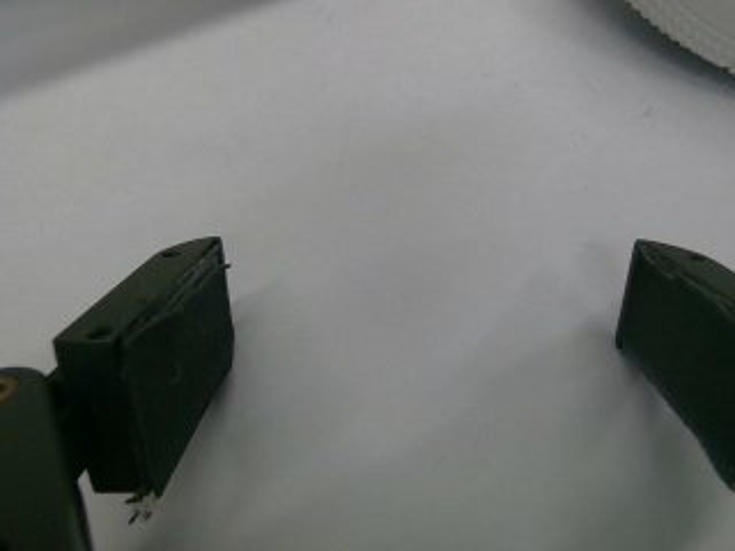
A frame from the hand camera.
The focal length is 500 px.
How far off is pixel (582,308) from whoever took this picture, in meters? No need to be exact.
around 0.11 m
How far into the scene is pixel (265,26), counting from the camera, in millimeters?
around 149 mm
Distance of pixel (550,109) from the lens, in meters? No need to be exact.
around 0.13 m
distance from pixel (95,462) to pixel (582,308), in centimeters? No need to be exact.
around 9 cm
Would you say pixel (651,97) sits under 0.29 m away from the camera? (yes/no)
yes
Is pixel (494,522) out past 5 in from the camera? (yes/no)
no
